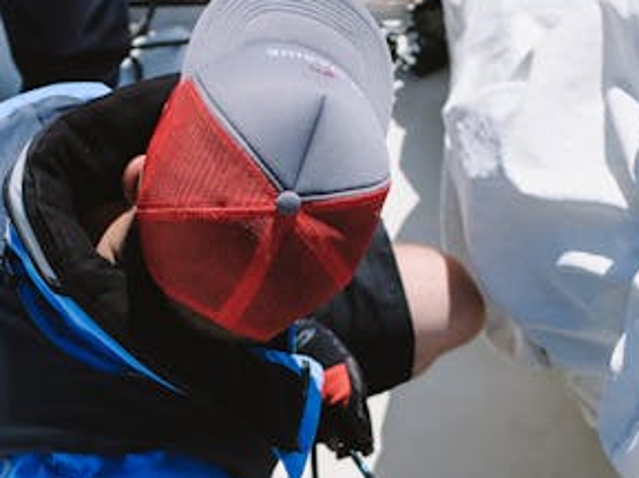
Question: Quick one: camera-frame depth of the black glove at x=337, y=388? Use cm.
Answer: About 198.2 centimetres from the camera.

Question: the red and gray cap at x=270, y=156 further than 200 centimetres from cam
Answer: No

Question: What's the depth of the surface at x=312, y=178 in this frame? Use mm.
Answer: 1622 millimetres.

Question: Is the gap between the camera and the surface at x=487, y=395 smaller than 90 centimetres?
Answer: No

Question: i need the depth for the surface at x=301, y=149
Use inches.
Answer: I'd estimate 63.7 inches.

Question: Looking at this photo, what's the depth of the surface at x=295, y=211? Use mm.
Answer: The depth is 1609 millimetres.

